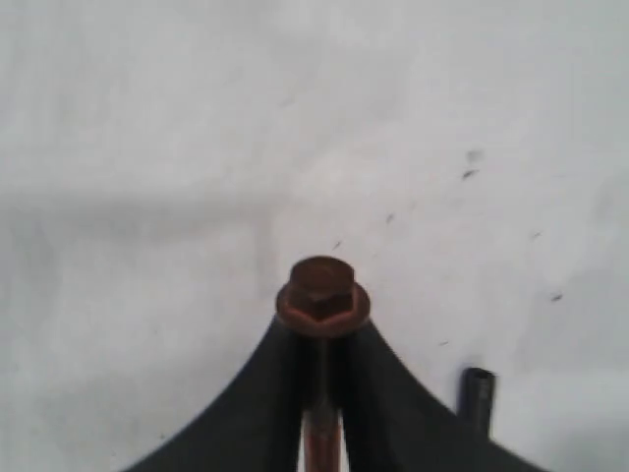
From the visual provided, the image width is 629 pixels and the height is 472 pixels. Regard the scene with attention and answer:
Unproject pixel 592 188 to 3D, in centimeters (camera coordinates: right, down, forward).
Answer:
(20.8, -2.0, 36.9)

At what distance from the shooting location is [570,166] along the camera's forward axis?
1.155 ft

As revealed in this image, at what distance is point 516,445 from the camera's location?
342 millimetres

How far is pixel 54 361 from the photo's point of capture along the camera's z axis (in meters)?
0.19

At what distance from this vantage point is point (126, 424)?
208 millimetres

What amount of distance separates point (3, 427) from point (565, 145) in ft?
1.18

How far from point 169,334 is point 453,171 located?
0.18 meters

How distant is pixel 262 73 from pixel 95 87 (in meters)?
0.07

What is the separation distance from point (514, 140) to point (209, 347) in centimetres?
22.9

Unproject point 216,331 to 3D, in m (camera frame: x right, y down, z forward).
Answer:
(-0.046, 0.054, 0.225)

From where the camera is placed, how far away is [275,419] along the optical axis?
0.237 ft

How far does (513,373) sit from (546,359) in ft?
0.12

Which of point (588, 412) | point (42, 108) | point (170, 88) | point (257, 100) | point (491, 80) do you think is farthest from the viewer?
point (588, 412)

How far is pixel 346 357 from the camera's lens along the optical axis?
0.10m

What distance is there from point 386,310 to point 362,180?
7.6cm

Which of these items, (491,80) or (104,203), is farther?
(491,80)

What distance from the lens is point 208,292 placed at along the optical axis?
222 mm

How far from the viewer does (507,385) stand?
1.100 feet

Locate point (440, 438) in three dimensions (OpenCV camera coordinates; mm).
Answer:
(17, 30, 67)

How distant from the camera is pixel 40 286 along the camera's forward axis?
187 mm

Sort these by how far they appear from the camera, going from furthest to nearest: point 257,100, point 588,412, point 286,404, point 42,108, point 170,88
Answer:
point 588,412 > point 257,100 > point 170,88 > point 42,108 > point 286,404

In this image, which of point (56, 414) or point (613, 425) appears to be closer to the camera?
point (56, 414)

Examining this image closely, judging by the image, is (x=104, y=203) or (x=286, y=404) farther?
(x=104, y=203)
